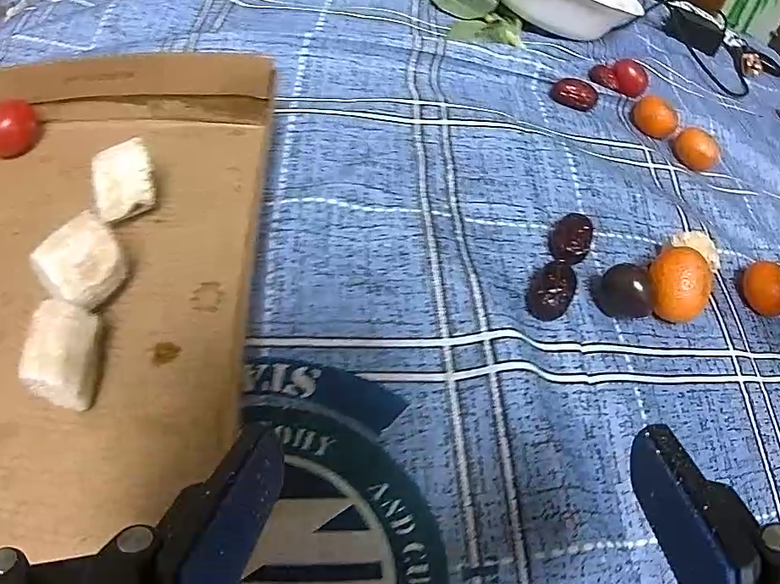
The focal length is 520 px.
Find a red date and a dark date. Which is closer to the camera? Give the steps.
Red date: pixel (576, 95), depth ≈ 33.1 cm
Dark date: pixel (552, 289), depth ≈ 21.5 cm
Comparison: 21.5 < 33.1
Closer: dark date
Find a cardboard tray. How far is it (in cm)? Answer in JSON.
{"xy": [53, 481], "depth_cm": 12.6}
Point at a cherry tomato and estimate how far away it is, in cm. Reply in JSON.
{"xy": [632, 79], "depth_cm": 36.2}
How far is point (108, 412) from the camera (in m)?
0.147
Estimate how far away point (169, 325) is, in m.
0.173
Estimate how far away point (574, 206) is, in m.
0.275
